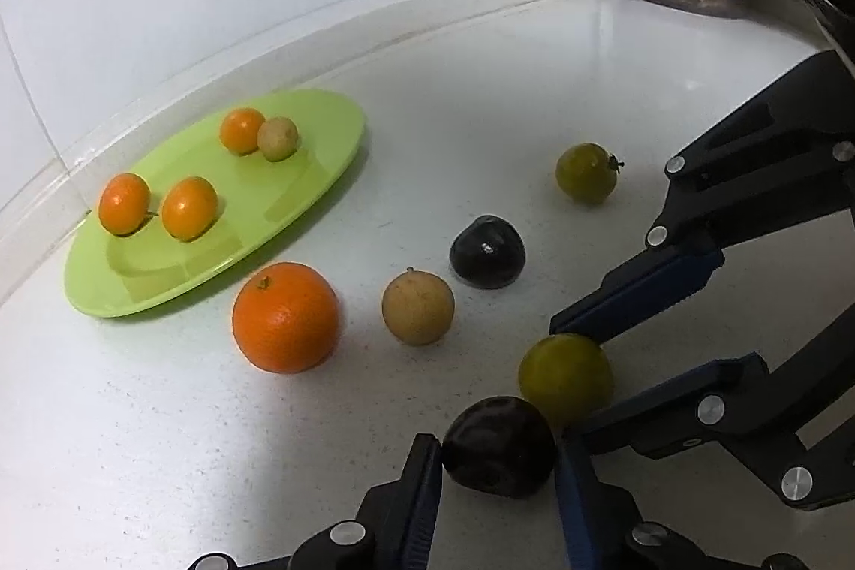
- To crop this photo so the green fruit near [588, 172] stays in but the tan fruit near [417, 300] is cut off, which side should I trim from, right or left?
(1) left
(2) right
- (1) left
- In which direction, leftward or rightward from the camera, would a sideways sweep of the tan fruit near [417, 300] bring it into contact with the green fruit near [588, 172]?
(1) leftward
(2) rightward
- (2) rightward
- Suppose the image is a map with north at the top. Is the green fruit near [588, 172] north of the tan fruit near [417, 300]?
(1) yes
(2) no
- (1) yes
